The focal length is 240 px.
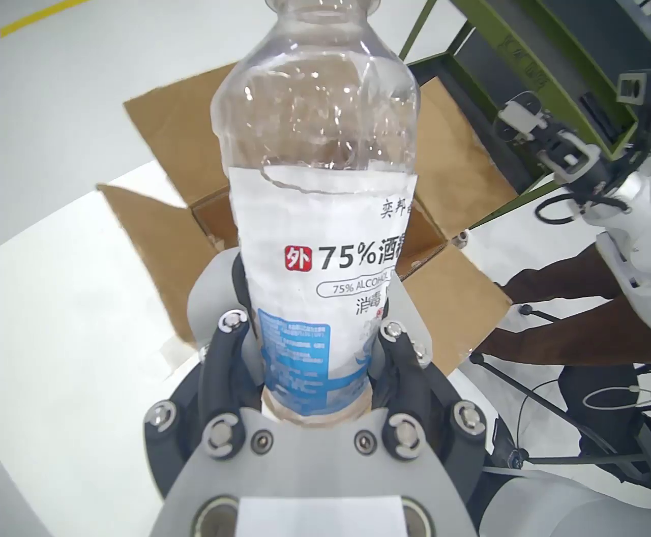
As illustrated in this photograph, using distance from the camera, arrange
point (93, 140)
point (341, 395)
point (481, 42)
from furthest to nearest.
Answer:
point (93, 140)
point (481, 42)
point (341, 395)

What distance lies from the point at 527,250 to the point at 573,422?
3.339 feet

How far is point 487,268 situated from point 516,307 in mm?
277

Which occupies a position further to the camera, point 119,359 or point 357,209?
point 119,359

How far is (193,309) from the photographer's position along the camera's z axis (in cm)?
10.0

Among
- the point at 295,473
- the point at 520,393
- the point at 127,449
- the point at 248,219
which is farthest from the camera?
the point at 520,393

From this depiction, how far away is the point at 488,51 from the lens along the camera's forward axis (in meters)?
0.861

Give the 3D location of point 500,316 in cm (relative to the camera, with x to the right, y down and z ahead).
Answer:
(24.6, 6.1, 31.7)

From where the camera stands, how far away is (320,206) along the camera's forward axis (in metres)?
0.065

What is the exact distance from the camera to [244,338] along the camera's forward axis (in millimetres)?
91

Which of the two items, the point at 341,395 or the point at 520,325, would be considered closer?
the point at 341,395

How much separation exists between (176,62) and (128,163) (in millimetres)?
645

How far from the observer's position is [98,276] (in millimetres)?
399

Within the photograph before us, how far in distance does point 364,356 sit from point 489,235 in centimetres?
167.5

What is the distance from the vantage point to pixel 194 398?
2.94 inches

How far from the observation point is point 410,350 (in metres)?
0.084

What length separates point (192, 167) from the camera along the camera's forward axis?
0.277m

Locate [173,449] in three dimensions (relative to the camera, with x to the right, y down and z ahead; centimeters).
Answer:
(-3.8, 4.7, 6.1)

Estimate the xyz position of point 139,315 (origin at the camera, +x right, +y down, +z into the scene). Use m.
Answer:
(-0.303, 0.076, 0.402)

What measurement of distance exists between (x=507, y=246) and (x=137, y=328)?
180.0 centimetres

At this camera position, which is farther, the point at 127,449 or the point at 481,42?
the point at 481,42

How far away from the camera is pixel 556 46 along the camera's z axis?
0.541 meters

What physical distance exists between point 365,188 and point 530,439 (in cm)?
184.4
